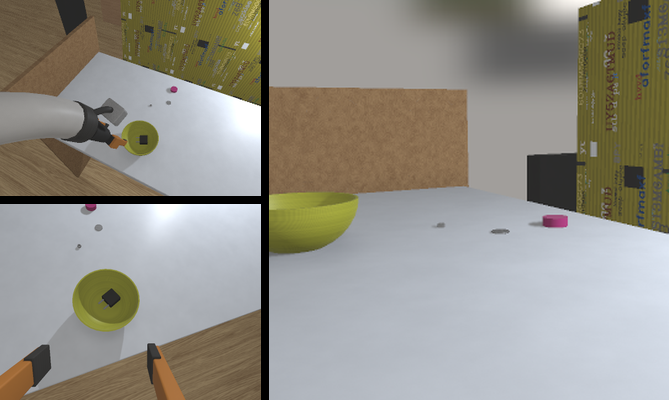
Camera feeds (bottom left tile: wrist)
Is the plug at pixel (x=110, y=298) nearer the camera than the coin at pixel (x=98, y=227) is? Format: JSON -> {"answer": true}
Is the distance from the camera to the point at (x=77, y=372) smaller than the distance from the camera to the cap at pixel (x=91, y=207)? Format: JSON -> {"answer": true}
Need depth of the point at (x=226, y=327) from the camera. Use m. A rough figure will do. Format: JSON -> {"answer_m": 1.43}
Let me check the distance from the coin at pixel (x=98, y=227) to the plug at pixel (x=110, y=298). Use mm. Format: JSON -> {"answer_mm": 243}
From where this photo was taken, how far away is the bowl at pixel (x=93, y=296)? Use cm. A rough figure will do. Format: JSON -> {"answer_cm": 38}
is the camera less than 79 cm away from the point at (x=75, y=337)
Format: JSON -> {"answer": true}
